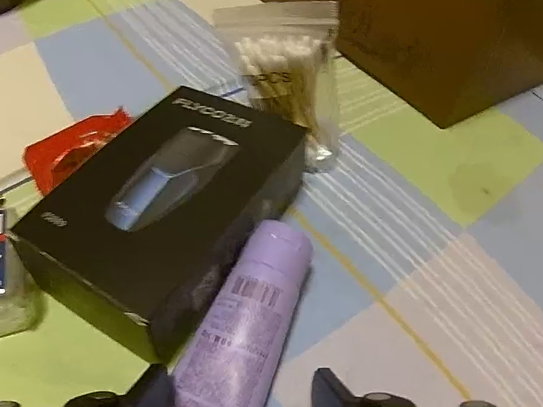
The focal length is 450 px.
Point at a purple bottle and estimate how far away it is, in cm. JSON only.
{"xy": [224, 372], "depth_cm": 16.1}
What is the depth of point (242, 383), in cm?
16.0
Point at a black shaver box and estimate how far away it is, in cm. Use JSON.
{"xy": [137, 241], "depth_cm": 16.7}
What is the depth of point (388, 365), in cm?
19.0
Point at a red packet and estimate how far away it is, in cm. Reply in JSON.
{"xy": [57, 157], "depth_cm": 23.0}
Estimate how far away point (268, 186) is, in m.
0.196
